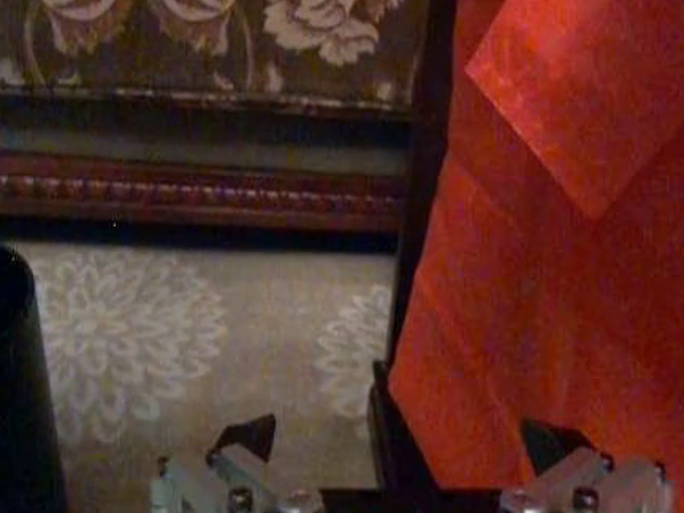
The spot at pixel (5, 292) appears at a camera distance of 51.5 centimetres.
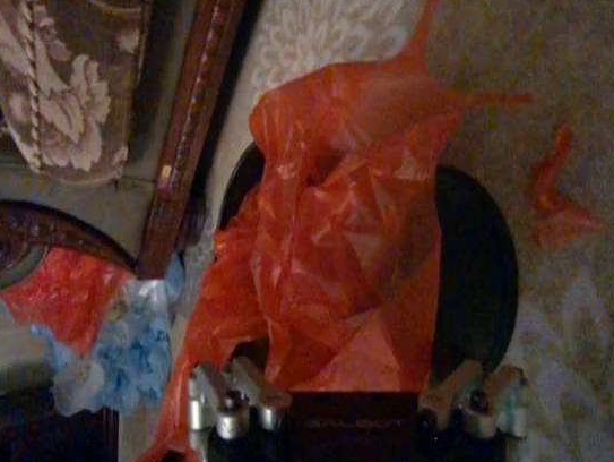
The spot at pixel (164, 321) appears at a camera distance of 127.3 centimetres.
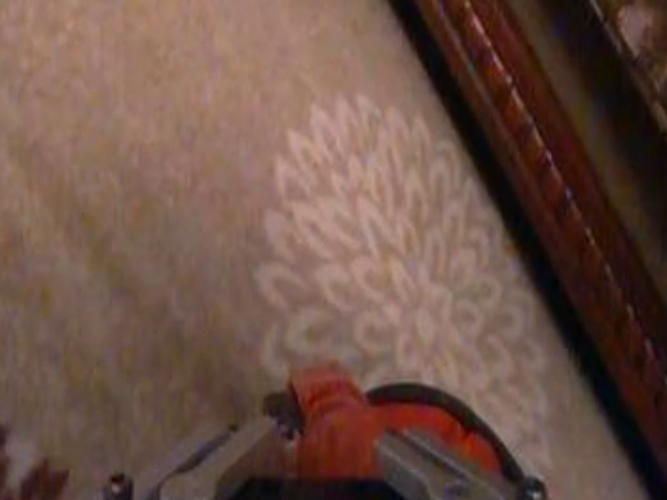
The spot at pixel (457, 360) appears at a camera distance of 74.2 centimetres.
